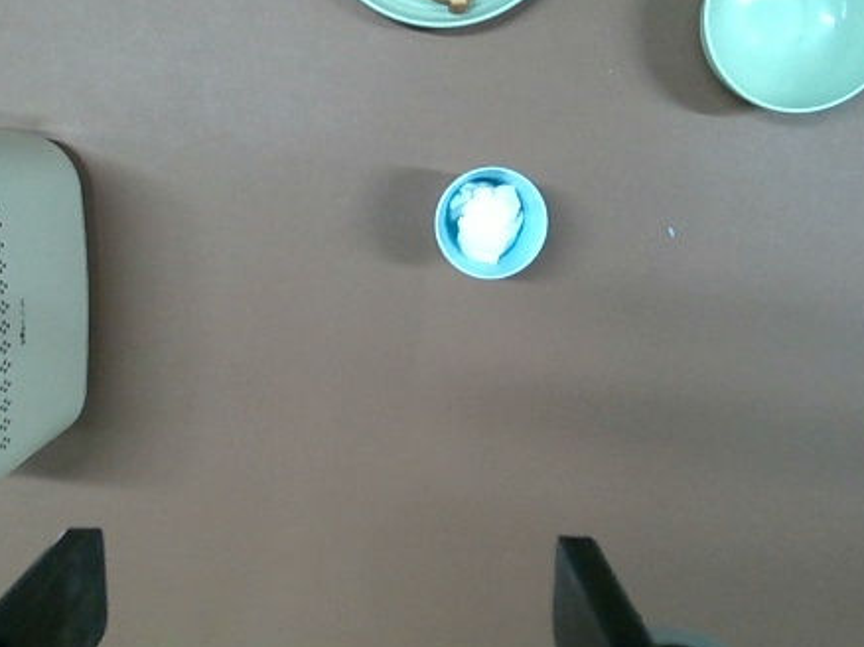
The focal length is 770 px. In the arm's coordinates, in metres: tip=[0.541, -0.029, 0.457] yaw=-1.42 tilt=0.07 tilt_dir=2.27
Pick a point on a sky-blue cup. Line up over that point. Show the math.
Sky-blue cup: at (527, 241)
Going straight down, the gripper lands at: (400, 294)
Error right in the image ≈ 0.096 m
Error up in the image ≈ 0.044 m
Image right, in the arm's axes = (cos(yaw), sin(yaw)) = (cos(-1.42), sin(-1.42)) = (0.150, -0.989)
Image up, in the arm's axes = (-sin(yaw), cos(yaw)) = (0.989, 0.150)
Move = error right × image right + error up × image up = 0.096 × (0.150, -0.989) + 0.044 × (0.989, 0.150) = (0.058, -0.088) m
New position = tip + move = (0.541, -0.029) + (0.058, -0.088) = (0.599, -0.117) m
Length of the move = √(0.058² + (-0.088)²) = 0.105 m
Lined up before moving (within 0.02 m)? 0.105 ≥ 0.02, so no
